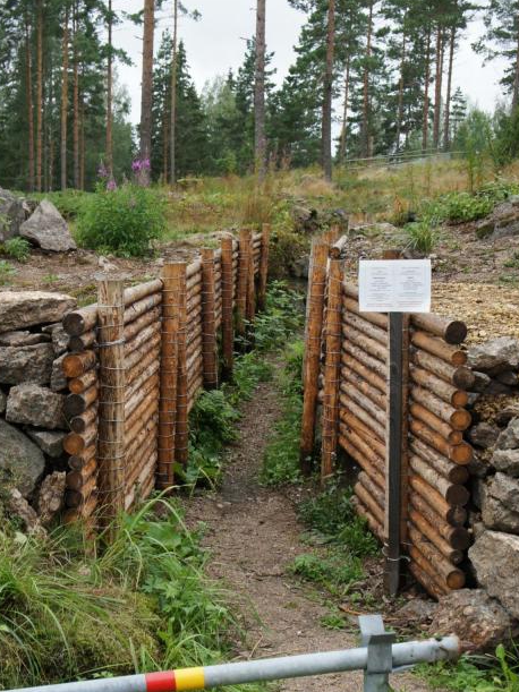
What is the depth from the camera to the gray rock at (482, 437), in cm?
487.1
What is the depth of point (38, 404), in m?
4.71
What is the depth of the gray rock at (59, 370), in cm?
473.0
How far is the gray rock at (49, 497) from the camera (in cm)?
465.6
